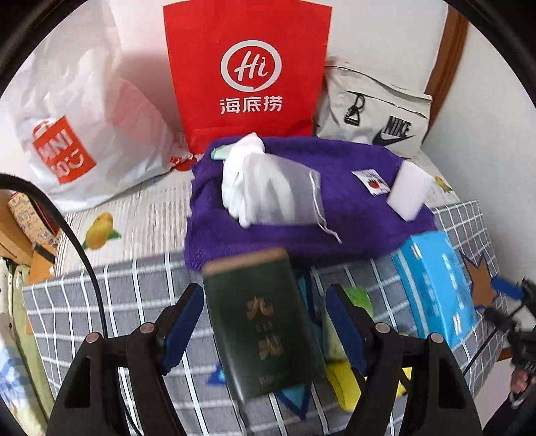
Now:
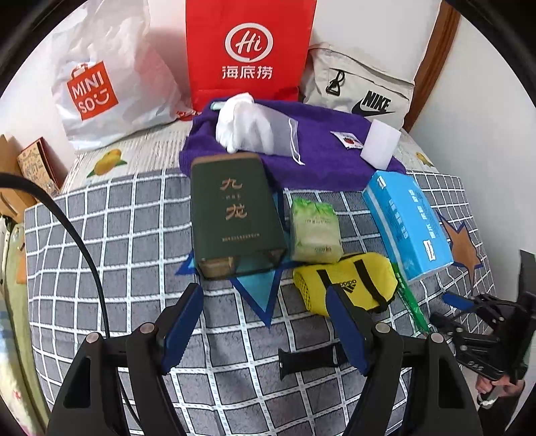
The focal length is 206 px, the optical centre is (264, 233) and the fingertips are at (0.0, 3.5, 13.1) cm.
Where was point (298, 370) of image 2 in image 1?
out of view
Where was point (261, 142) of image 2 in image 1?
[280, 210]
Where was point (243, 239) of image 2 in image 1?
[282, 377]
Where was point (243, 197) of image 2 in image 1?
[276, 324]
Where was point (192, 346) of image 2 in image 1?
out of view
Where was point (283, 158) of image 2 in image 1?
[307, 228]
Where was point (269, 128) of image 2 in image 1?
[289, 190]
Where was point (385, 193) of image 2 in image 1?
[419, 264]
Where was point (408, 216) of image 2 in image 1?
[441, 291]
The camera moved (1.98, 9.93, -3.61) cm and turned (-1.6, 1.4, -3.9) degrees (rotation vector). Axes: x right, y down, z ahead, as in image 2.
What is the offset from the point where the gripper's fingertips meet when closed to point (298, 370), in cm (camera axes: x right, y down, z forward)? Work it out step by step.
Same point in image 1: out of view, so can't triangulate
Depth by eye ~ 16.9 cm
Right of the camera ~ 3.4 cm
Down from the camera ~ 13.5 cm
Offset = (right, down, depth) - fingertips = (3.4, 13.5, 16.9) - (0.0, 3.5, 13.1) = (3.4, 10.0, 3.8) cm
Between the fingers? no
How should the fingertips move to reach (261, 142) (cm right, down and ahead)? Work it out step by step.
Same point in image 1: (280, 210)
Lens distortion: too large to triangulate
Depth by eye ~ 28.3 cm
Right of the camera ~ -0.4 cm
Down from the camera ~ -13.4 cm
Offset = (right, down, depth) - fingertips = (-0.4, -13.4, 28.3) - (0.0, 3.5, 13.1) = (-0.4, -16.9, 15.2) cm
Between the fingers? no
